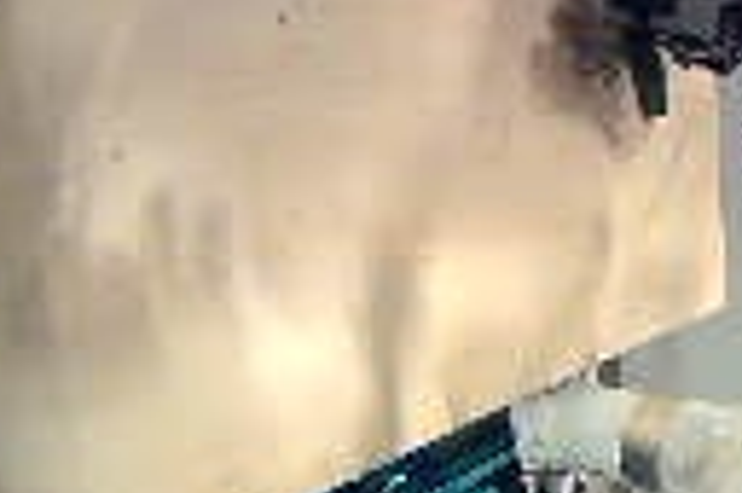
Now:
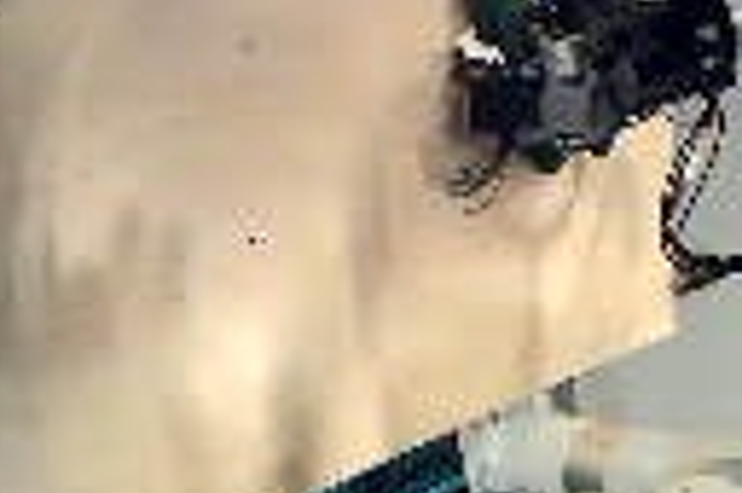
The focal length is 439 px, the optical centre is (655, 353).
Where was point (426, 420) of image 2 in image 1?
[480, 396]
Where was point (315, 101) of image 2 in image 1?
[364, 67]
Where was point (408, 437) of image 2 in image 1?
[462, 414]
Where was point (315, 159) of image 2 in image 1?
[366, 126]
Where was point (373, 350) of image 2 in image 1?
[429, 323]
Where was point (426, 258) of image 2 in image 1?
[492, 225]
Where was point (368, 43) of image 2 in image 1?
[417, 8]
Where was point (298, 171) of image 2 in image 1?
[348, 138]
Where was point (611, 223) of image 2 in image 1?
[668, 194]
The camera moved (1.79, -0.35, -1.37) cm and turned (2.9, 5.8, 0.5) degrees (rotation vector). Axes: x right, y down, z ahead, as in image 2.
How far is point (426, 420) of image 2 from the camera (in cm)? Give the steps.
Same point in image 1: (480, 396)
Lens distortion: too large to triangulate
Depth ≈ 35.4 cm
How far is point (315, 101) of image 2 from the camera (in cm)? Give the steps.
Same point in image 1: (364, 67)
Lens distortion: too large to triangulate
Depth ≈ 22.6 cm
